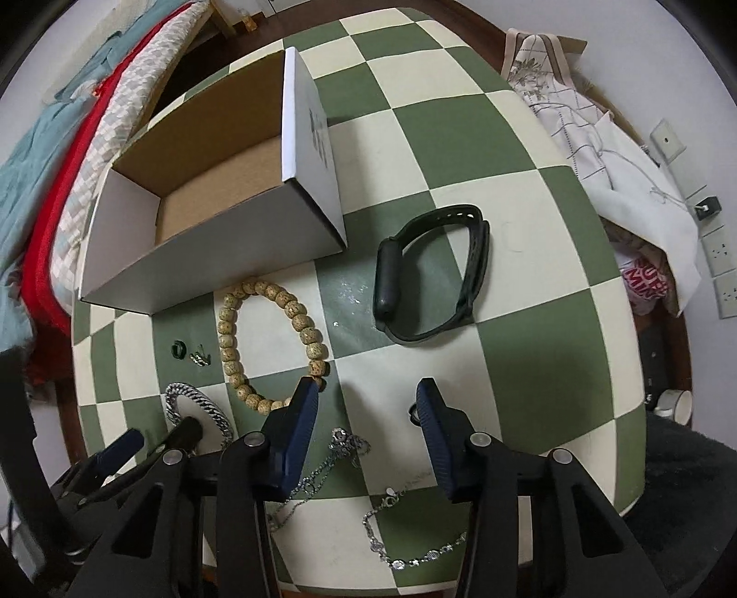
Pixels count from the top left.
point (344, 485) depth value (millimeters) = 139
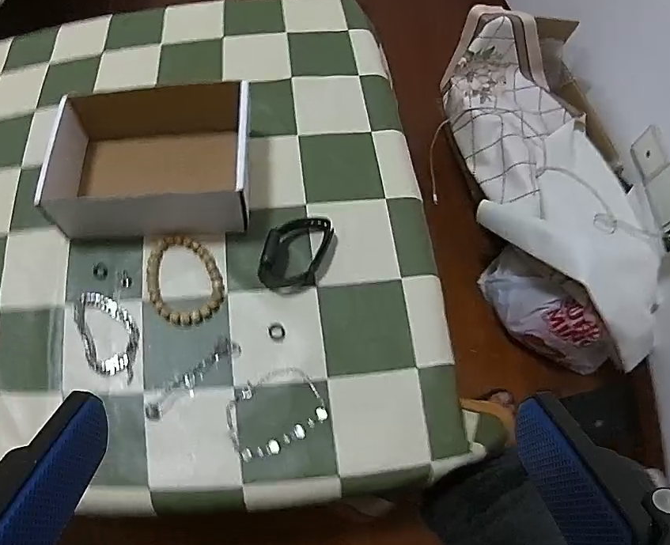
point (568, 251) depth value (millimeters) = 680
